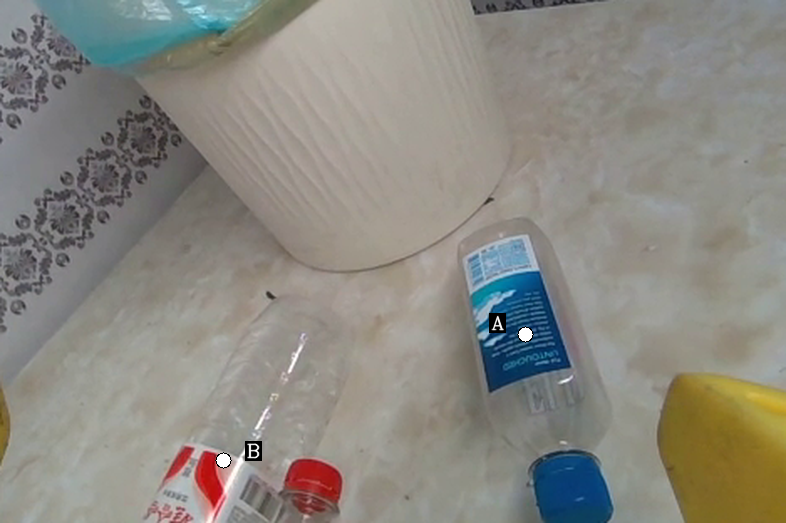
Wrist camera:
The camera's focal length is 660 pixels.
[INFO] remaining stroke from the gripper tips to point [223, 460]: 173 millimetres
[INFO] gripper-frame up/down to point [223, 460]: down 221 millimetres
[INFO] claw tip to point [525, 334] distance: 250 millimetres
